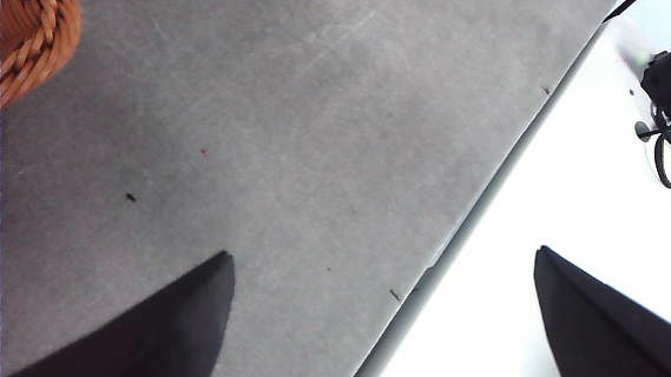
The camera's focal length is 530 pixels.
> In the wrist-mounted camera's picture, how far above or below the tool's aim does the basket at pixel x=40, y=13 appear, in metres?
up 0.04
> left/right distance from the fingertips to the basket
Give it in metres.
left 0.14
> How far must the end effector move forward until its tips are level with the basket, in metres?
0.12
